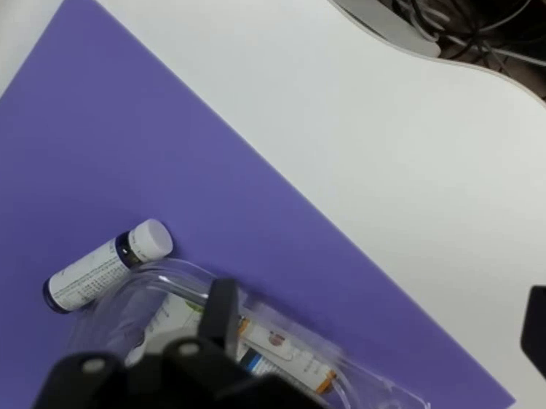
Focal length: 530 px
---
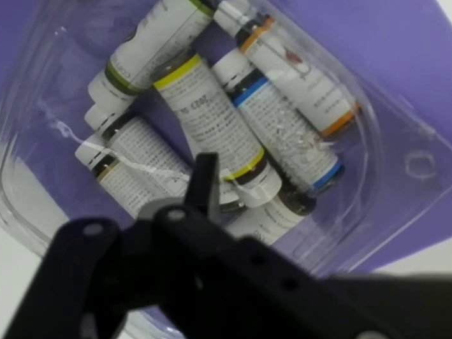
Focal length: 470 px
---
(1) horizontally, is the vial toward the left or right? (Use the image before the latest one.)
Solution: Left
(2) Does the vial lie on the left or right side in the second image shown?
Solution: Right
